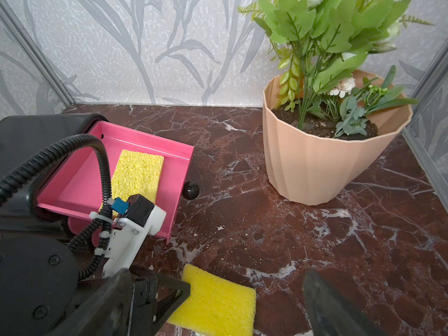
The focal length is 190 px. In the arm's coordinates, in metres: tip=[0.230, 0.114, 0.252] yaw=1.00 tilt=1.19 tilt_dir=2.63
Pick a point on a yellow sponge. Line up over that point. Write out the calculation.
Yellow sponge: at (217, 312)
Where the gripper would land: (237, 322)
Error right in the image ≈ -0.027 m
Error up in the image ≈ 0.010 m
Image right, in the arm's axes = (cos(yaw), sin(yaw)) = (cos(1.00), sin(1.00)) = (0.540, 0.841)
Image up, in the arm's axes = (-sin(yaw), cos(yaw)) = (-0.841, 0.540)
Move = error right × image right + error up × image up = -0.027 × (0.540, 0.841) + 0.010 × (-0.841, 0.540) = (-0.023, -0.017) m
Target = tip + move = (0.230, 0.114) + (-0.023, -0.017) = (0.207, 0.097) m
Length of the move = √((-0.023)² + (-0.017)²) = 0.029 m
Already lined up (within 0.02 m)? 0.029 ≥ 0.02, so no
